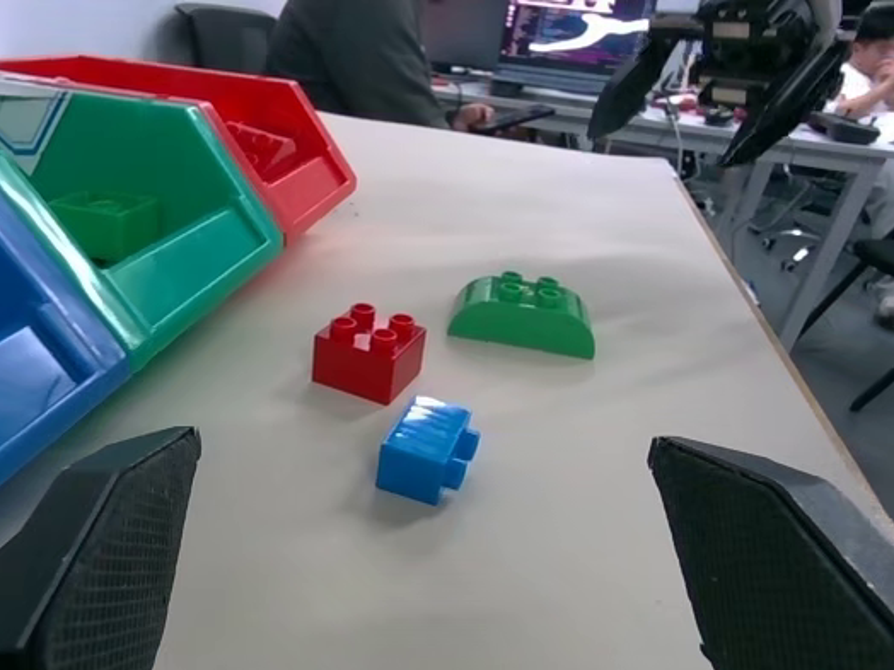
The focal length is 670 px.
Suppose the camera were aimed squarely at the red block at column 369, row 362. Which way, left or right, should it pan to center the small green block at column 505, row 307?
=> Right
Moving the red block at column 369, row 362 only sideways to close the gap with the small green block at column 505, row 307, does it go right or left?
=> Right
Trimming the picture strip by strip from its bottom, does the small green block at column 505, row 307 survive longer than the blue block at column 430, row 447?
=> Yes
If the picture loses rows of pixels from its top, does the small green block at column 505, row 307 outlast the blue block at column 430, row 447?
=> No
